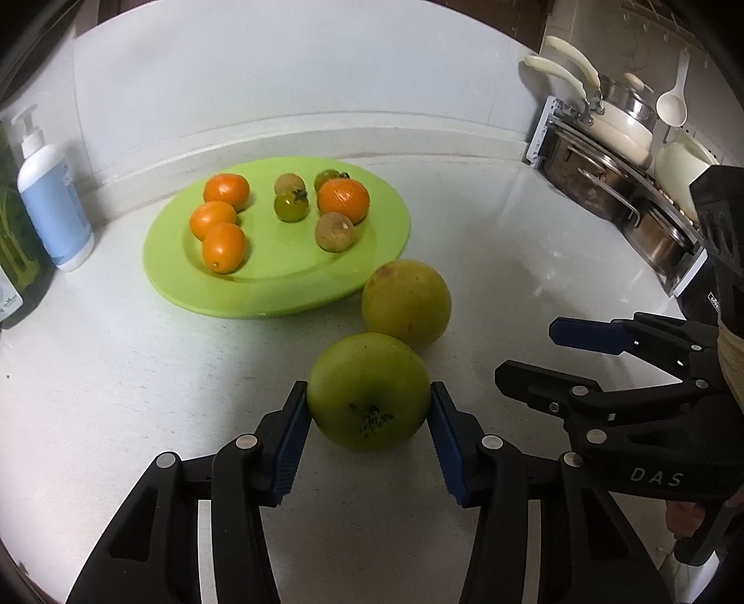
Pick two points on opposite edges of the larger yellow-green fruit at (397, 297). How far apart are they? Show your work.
Real size ≈ 4.8 cm
Edge pixels: (365, 285), (449, 318)
Size in the image = √((449 - 365)² + (318 - 285)²) = 90 px
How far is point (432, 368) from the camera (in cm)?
16.1
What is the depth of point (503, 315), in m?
0.195
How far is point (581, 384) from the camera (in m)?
0.091
